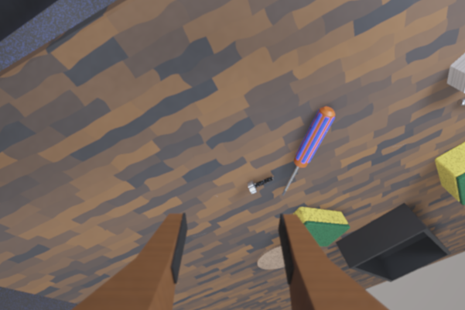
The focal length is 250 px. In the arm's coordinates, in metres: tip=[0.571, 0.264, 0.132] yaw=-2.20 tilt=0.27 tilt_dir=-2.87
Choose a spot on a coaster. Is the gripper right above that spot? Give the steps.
Coaster: pixel (271, 258)
Where the gripper would land: (202, 89)
Error right in the picture ≈ 0.096 m
Error up in the picture ≈ -0.352 m
Picture right, in the arm's axes = (cos(yaw), sin(yaw)) = (cos(-2.20), sin(-2.20)) = (-0.589, -0.808)
Picture up, in the arm's axes = (-sin(yaw), cos(yaw)) = (0.808, -0.589)
Move = error right * picture right + error up * picture up = 0.096 * (-0.589, -0.808) + (-0.352) * (0.808, -0.589) = (-0.341, 0.130) m
New position = tip + move = (0.571, 0.264) + (-0.341, 0.130) = (0.230, 0.394) m
Length of the move = sqrt((-0.341)^2 + 0.130^2) = 0.365 m
Lined up (within 0.02 m)? 0.365 >= 0.02, so no
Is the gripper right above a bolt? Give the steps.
Bolt: pixel (258, 184)
Where the gripper would land: (202, 89)
Error right in the picture ≈ 0.054 m
Error up in the picture ≈ -0.125 m
Picture right, in the arm's axes = (cos(yaw), sin(yaw)) = (cos(-2.20), sin(-2.20)) = (-0.589, -0.808)
Picture up, in the arm's axes = (-sin(yaw), cos(yaw)) = (0.808, -0.589)
Move = error right * picture right + error up * picture up = 0.054 * (-0.589, -0.808) + (-0.125) * (0.808, -0.589) = (-0.133, 0.030) m
New position = tip + move = (0.571, 0.264) + (-0.133, 0.030) = (0.438, 0.294) m
Length of the move = sqrt((-0.133)^2 + 0.030^2) = 0.136 m
Lined up (within 0.02 m)? 0.136 >= 0.02, so no
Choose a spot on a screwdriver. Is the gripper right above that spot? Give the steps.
Screwdriver: pixel (312, 139)
Where the gripper would land: (202, 89)
Error right in the picture ≈ 0.104 m
Error up in the picture ≈ -0.061 m
Picture right, in the arm's axes = (cos(yaw), sin(yaw)) = (cos(-2.20), sin(-2.20)) = (-0.589, -0.808)
Picture up, in the arm's axes = (-sin(yaw), cos(yaw)) = (0.808, -0.589)
Move = error right * picture right + error up * picture up = 0.104 * (-0.589, -0.808) + (-0.061) * (0.808, -0.589) = (-0.111, -0.048) m
New position = tip + move = (0.571, 0.264) + (-0.111, -0.048) = (0.460, 0.216) m
Length of the move = sqrt((-0.111)^2 + (-0.048)^2) = 0.121 m
Lined up (within 0.02 m)? 0.121 >= 0.02, so no
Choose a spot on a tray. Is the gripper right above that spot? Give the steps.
Tray: pixel (388, 237)
Where the gripper would land: (202, 89)
Error right in the picture ≈ 0.286 m
Error up in the picture ≈ -0.295 m
Picture right, in the arm's axes = (cos(yaw), sin(yaw)) = (cos(-2.20), sin(-2.20)) = (-0.589, -0.808)
Picture up, in the arm's axes = (-sin(yaw), cos(yaw)) = (0.808, -0.589)
Move = error right * picture right + error up * picture up = 0.286 * (-0.589, -0.808) + (-0.295) * (0.808, -0.589) = (-0.407, -0.057) m
New position = tip + move = (0.571, 0.264) + (-0.407, -0.057) = (0.164, 0.207) m
Length of the move = sqrt((-0.407)^2 + (-0.057)^2) = 0.411 m
Lined up (within 0.02 m)? 0.411 >= 0.02, so no
